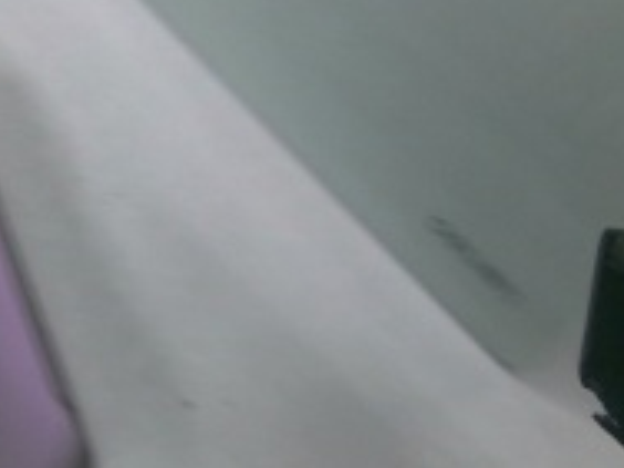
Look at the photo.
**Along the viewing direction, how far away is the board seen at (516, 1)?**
12.1 cm

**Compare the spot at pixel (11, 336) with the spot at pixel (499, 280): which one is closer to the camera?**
The spot at pixel (11, 336)

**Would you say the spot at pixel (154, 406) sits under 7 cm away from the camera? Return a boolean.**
False

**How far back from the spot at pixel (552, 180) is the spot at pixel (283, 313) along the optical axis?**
2.3 cm

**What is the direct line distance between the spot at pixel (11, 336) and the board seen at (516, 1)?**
9.6 cm

